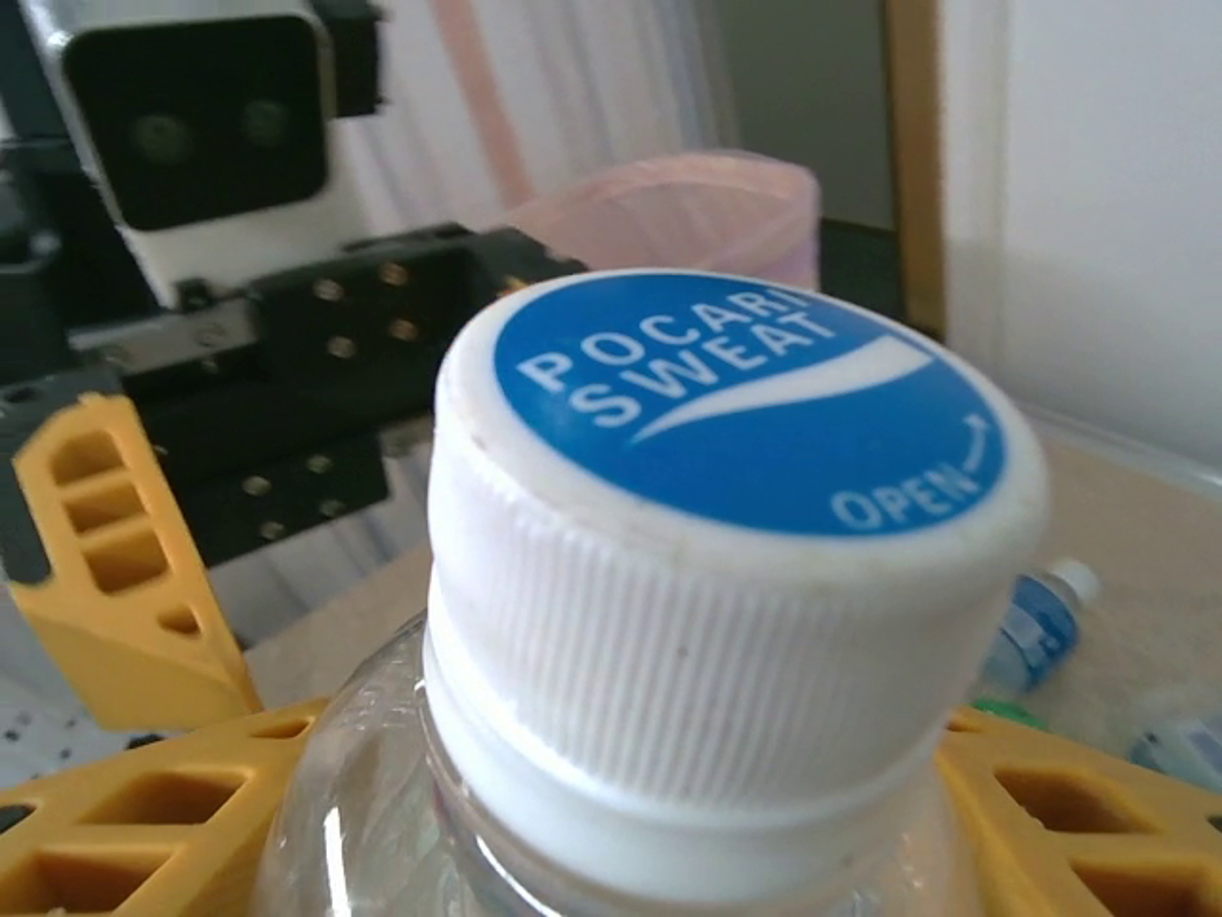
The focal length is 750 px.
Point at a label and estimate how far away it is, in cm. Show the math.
Location: (739, 402)
Opposite edges: (498, 345), (1004, 462)
Size in pixels = √((1004 - 498)² + (462 - 345)²) = 519 px
Physical size ≈ 4.0 cm
Depth = focal length · physical size / size in pixels = 750 · 4.0 / 519 = 5.8 cm
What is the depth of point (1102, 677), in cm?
48.0
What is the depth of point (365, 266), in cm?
17.7
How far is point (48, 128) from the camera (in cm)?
20.4
